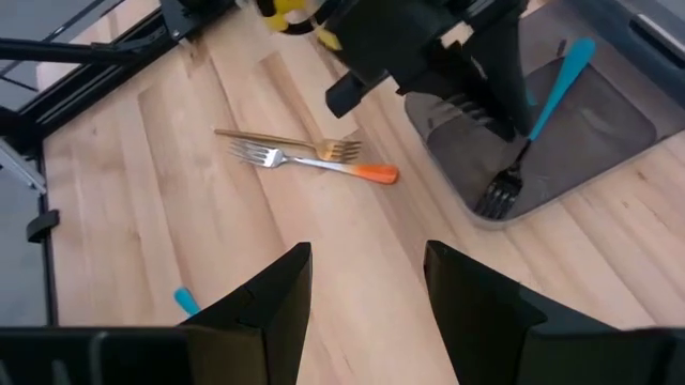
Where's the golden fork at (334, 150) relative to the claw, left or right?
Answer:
left
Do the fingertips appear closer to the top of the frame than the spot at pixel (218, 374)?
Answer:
yes
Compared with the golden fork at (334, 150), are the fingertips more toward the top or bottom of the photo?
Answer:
bottom
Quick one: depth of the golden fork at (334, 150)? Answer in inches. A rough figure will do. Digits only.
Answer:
16
